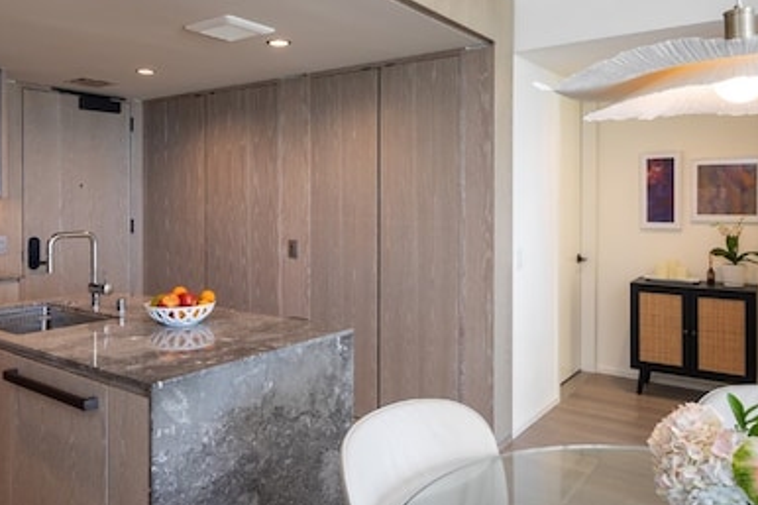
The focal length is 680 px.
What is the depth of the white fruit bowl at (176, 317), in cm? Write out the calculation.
Endpoints: (147, 311), (215, 308)
True size ≈ 25.4 cm
Size in the image = √((215 - 147)² + (311 - 308)²) = 68 px
Depth = focal length · true size / size in the image = 680 · 25.4 / 68 = 254.0 cm
